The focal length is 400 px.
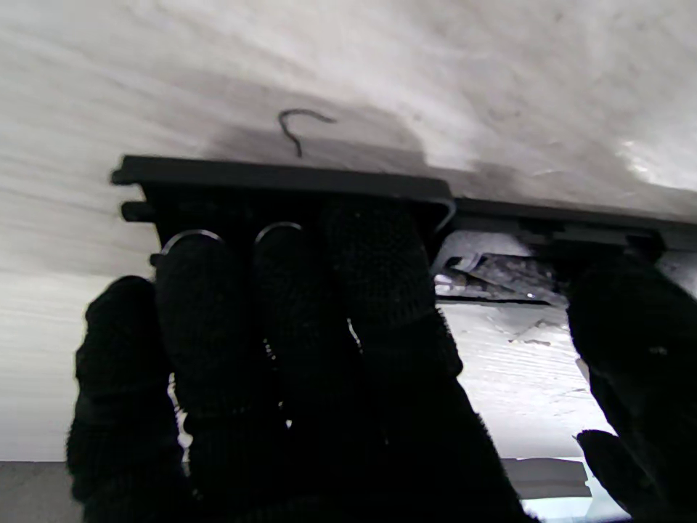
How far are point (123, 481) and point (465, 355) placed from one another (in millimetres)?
144

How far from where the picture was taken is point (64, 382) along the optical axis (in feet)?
0.567

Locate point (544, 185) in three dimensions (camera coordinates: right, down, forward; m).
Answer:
(0.040, -0.016, 0.080)

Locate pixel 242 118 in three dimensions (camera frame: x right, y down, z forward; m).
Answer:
(-0.018, -0.024, 0.068)

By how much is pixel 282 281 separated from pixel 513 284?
0.195 feet

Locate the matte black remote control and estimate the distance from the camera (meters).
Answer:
[351, 190], 0.062 meters

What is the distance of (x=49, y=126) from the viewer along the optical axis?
0.067 m

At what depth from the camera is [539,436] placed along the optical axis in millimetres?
412

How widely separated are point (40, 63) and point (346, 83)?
45 millimetres

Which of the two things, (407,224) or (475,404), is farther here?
(475,404)

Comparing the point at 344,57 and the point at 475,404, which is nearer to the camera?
the point at 344,57

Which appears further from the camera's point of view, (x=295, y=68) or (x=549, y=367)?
(x=549, y=367)

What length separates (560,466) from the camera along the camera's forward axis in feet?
2.085

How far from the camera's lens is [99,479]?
0.065 metres

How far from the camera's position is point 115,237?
93mm

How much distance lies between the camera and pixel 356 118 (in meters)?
0.069

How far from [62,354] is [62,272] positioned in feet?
0.205

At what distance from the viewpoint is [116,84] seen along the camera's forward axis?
62mm
